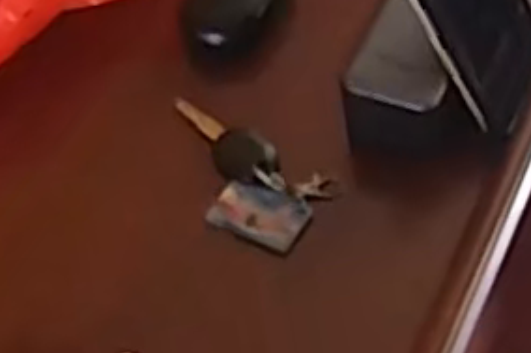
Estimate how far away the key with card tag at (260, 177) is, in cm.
60.0
